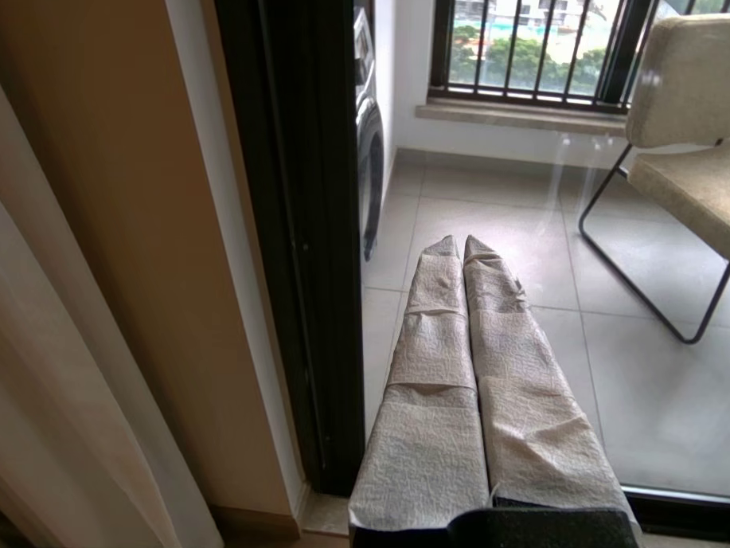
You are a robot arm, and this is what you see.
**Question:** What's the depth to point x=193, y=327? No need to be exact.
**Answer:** Roughly 0.71 meters from the viewpoint.

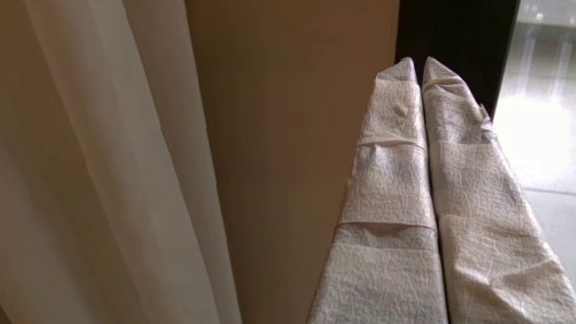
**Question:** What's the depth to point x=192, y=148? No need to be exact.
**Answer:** Roughly 0.45 meters from the viewpoint.

